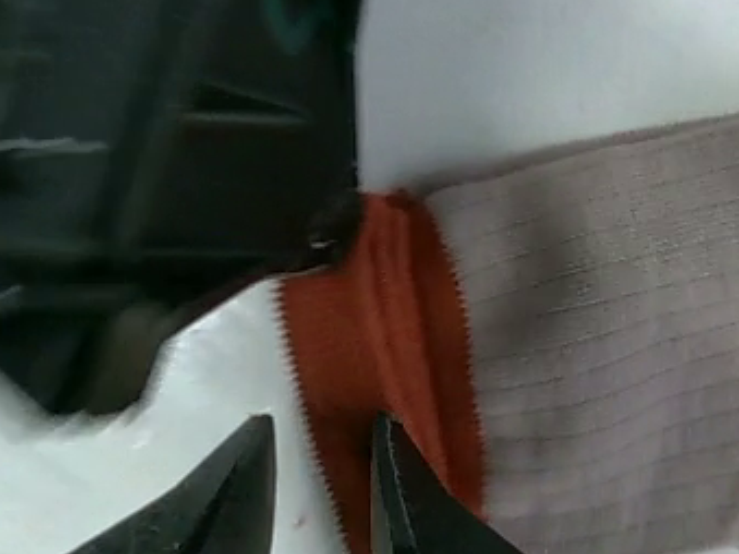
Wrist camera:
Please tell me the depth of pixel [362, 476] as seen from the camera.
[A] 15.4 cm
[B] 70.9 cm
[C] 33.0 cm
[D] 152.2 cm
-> [A] 15.4 cm
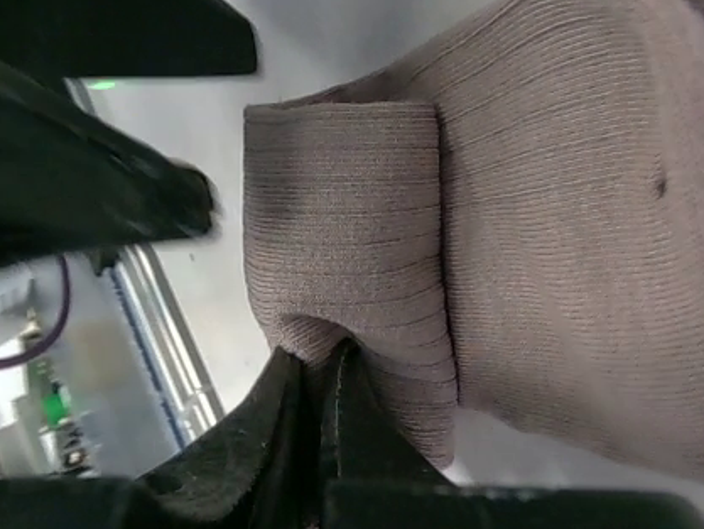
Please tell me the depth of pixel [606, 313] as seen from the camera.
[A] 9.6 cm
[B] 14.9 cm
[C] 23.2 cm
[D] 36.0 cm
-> [A] 9.6 cm
